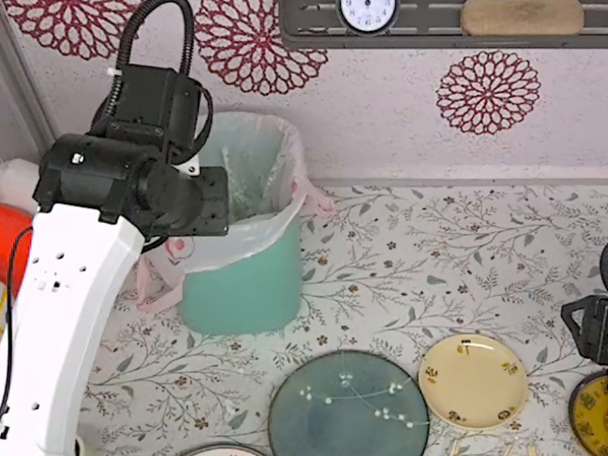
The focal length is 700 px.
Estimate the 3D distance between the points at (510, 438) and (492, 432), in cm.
2.5
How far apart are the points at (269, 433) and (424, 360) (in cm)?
24.2
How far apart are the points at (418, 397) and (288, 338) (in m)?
0.220
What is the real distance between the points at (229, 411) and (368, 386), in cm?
19.6
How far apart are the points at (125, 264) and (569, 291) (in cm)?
77.0
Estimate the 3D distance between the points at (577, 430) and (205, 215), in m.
0.577
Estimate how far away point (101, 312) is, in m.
0.493
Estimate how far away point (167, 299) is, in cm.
91.5
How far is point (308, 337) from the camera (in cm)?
104.2
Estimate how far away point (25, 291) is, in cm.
46.7
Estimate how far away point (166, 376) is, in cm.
100.1
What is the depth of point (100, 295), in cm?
48.5
